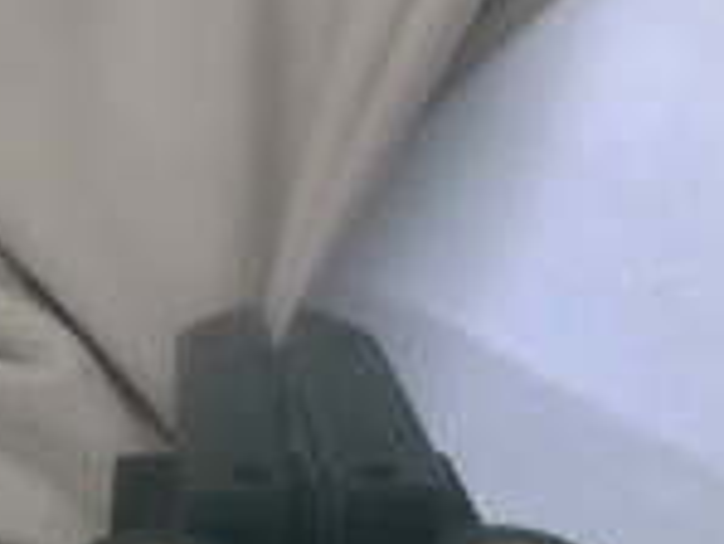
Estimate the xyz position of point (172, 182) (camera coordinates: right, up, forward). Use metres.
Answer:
(-0.021, 0.010, 0.116)

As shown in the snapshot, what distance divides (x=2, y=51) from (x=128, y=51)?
1.9 centimetres

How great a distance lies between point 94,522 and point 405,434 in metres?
0.035

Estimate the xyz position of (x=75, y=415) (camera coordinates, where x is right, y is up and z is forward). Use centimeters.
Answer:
(-2.9, -1.4, 10.3)

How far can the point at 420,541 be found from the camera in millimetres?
76

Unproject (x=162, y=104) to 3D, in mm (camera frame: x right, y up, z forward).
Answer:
(-23, 19, 121)

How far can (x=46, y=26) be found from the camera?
132 mm

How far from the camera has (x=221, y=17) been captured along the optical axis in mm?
124

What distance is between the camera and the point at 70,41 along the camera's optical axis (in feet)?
0.427

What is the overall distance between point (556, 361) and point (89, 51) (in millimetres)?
66

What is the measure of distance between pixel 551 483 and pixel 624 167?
37 mm

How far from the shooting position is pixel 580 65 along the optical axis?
11.2cm

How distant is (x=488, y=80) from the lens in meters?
0.113

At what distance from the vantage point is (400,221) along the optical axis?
10.8cm

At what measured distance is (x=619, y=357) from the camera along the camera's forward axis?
117 millimetres

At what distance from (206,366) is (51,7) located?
0.214 feet

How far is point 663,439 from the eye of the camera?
113 millimetres
